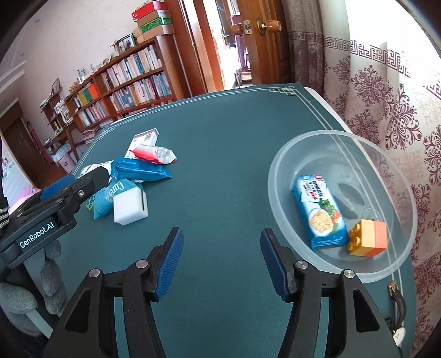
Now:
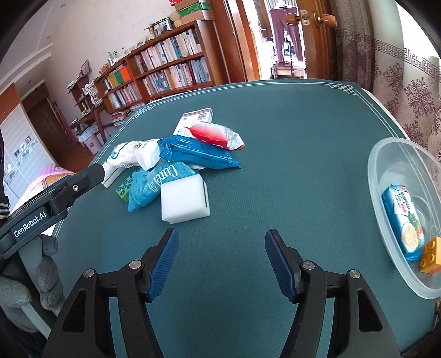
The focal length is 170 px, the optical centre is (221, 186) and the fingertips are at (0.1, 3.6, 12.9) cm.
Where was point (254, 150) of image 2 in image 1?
[186, 161]
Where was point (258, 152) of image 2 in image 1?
[189, 162]
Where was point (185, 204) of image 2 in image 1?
[128, 209]
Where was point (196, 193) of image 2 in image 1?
[135, 201]
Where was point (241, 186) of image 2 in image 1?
[171, 192]
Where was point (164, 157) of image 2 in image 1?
[113, 176]
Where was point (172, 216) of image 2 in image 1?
[122, 219]
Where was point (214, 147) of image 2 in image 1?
[150, 164]
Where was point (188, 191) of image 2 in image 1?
[131, 199]
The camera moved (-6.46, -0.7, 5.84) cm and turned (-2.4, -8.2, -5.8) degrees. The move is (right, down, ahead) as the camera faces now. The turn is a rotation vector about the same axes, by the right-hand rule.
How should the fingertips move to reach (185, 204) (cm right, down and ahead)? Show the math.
Match in image 1: (128, 209)
Lens distortion: too large to triangulate
Depth by eye ≈ 17.5 cm
Right of the camera = (x - centre x) · depth / focal length = (185 - 221) · 17.5 / 170 = -3.7 cm
Down from the camera = (y - centre y) · depth / focal length = (204 - 186) · 17.5 / 170 = 1.9 cm
From the fingertips = (right, down, depth) - fingertips = (-3.7, 1.9, 17.5) - (0.1, 3.6, 12.9) = (-3.8, -1.7, 4.6) cm
If I closed now, would that point be between the fingertips? no
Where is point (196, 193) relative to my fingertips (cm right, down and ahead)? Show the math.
Match in image 1: (135, 201)
Lens distortion: too large to triangulate
Depth by eye ≈ 17.8 cm
Right of the camera = (x - centre x) · depth / focal length = (196 - 221) · 17.8 / 170 = -2.6 cm
Down from the camera = (y - centre y) · depth / focal length = (193 - 186) · 17.8 / 170 = 0.7 cm
From the fingertips = (right, down, depth) - fingertips = (-2.6, 0.7, 17.8) - (0.1, 3.6, 12.9) = (-2.7, -2.9, 4.9) cm
If I closed now, would that point be between the fingertips? no
